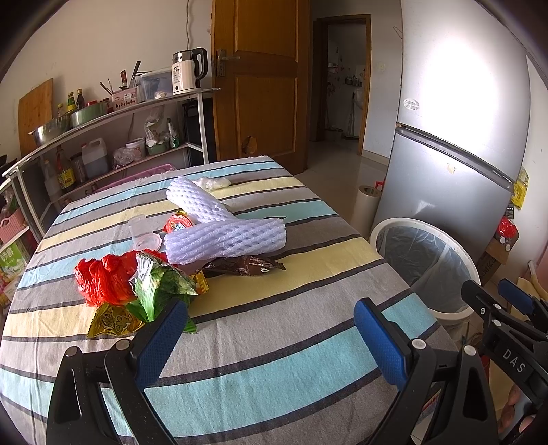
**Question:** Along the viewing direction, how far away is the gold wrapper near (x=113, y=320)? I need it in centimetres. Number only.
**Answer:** 13

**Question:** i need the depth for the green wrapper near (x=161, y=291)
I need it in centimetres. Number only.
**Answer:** 13

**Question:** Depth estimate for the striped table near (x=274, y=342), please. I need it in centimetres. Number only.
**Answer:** 15

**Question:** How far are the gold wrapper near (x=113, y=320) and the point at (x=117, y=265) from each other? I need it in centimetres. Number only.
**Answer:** 5

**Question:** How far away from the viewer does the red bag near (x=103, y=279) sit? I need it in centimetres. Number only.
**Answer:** 14

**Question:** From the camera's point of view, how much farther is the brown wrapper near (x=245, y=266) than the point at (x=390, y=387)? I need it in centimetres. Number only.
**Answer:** 9

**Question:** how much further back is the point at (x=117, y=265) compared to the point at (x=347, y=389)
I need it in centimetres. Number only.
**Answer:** 4

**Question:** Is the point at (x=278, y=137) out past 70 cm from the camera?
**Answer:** Yes

